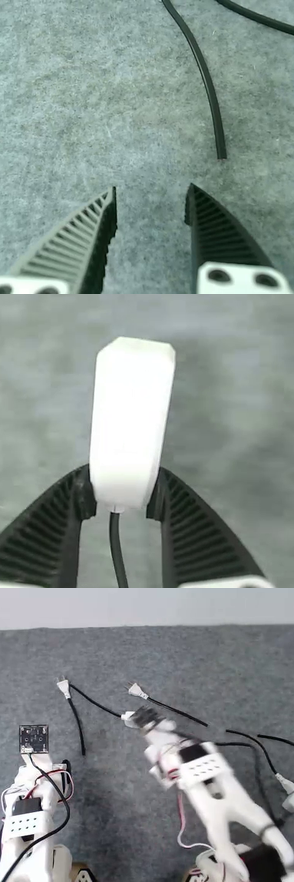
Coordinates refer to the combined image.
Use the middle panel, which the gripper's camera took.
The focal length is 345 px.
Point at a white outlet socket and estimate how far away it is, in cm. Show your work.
Pixel: (130, 423)
Edges: (115, 512), (139, 339)
Apparent span = sqrt((139 - 115)^2 + (512 - 339)^2) = 175 px
True span: about 6.1 cm
Distance from the camera = focal length * true span / apparent span = 345 * 6.1 / 175 = 12.0 cm
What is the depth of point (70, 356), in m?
0.15
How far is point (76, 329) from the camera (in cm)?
14.5
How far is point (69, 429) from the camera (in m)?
0.15
